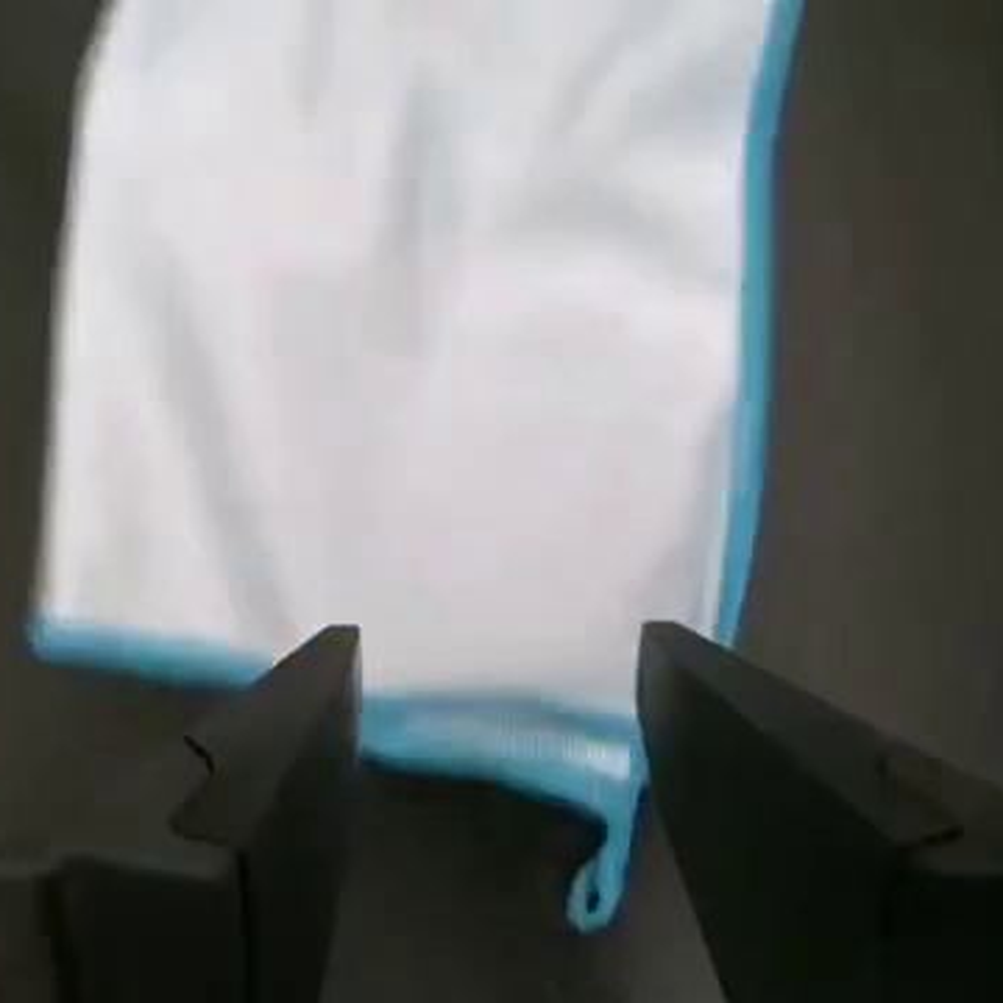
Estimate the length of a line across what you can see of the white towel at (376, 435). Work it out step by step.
Real span ≈ 16.1 cm
Edge pixels: (53, 407), (755, 469)
Span in the image = sqrt((755 - 53)^2 + (469 - 407)^2) = 705 px
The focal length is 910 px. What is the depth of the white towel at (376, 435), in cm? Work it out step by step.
Distance = focal length * real span / span in the image = 910 * 16.1 / 705 = 20.8 cm
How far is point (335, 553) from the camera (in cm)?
19.9
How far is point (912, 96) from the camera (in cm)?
20.7
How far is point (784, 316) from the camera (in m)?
0.199
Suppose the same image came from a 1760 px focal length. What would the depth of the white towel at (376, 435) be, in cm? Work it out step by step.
Distance = focal length * real span / span in the image = 1760 * 16.1 / 705 = 40.2 cm
